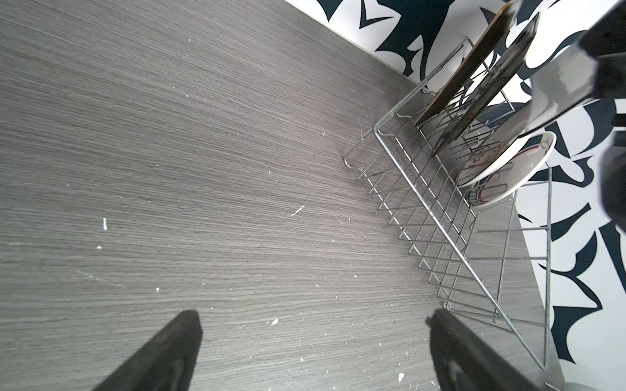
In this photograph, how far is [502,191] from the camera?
0.464m

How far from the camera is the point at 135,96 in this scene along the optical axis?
242mm

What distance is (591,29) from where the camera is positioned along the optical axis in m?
0.229

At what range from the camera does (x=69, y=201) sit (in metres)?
0.201

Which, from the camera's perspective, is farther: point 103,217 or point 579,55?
point 579,55

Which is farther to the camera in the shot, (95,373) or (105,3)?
(105,3)

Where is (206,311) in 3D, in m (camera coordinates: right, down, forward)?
(-0.098, 0.099, 0.237)

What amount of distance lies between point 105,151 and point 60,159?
3.0cm

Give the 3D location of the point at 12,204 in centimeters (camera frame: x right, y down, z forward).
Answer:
(-22.1, 0.6, 18.4)

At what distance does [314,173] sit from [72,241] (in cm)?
25.0

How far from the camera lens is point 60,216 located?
0.197 metres

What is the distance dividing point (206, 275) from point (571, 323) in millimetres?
845

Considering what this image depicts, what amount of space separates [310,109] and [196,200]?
20.7 centimetres

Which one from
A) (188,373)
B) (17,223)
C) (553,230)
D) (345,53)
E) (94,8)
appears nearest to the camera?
(188,373)

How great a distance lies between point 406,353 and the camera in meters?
0.352

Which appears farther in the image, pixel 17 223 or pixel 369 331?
pixel 369 331

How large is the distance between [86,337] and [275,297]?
0.153m

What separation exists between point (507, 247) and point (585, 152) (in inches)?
12.77

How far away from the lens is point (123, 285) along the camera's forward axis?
0.209 metres

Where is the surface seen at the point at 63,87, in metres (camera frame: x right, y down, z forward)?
(-0.216, -0.088, 0.211)

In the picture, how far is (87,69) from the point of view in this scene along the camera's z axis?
0.223 meters

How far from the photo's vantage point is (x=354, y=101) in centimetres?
43.6

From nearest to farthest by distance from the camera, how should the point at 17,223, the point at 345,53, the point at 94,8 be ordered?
the point at 17,223
the point at 94,8
the point at 345,53
